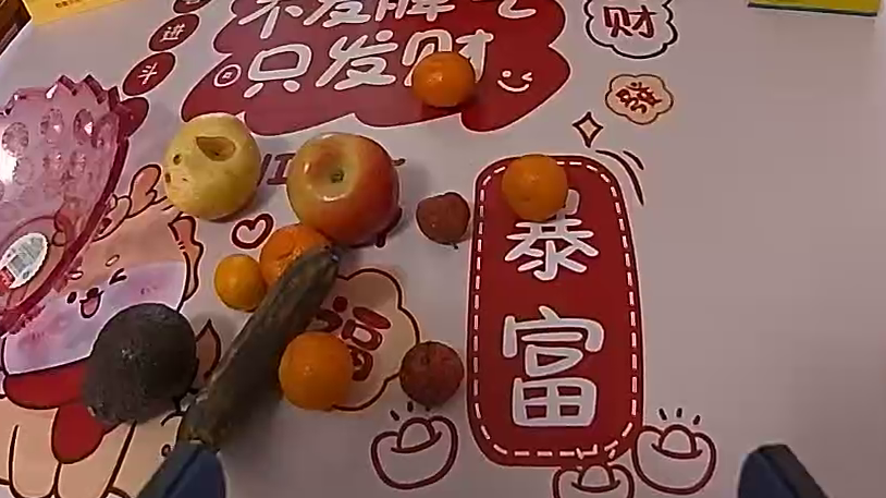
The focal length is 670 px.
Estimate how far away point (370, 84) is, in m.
0.51
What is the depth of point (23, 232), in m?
0.45
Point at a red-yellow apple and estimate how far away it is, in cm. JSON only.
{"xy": [343, 187], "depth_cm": 37.6}
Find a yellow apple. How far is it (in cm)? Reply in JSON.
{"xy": [216, 158], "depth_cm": 41.2}
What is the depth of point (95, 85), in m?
0.44
